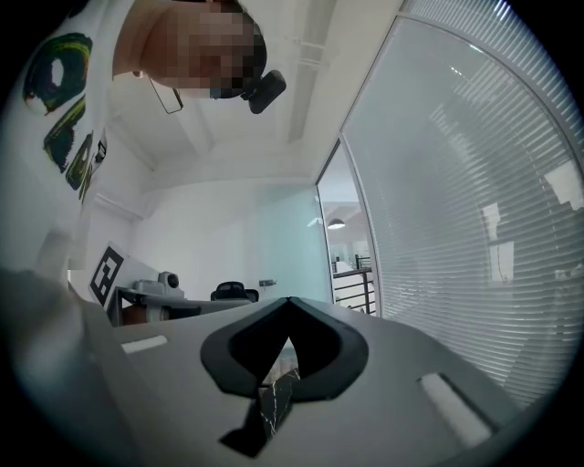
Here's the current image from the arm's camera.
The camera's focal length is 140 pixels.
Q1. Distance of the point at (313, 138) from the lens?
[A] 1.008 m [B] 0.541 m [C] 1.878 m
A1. C

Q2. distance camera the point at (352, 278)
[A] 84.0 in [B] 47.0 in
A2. A

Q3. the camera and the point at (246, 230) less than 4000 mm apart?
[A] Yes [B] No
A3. A

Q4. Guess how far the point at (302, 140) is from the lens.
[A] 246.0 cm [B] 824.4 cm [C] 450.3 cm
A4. A

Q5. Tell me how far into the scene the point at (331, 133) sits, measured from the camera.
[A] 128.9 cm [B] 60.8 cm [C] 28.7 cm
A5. A

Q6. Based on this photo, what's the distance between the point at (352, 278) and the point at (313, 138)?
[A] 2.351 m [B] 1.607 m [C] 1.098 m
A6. A

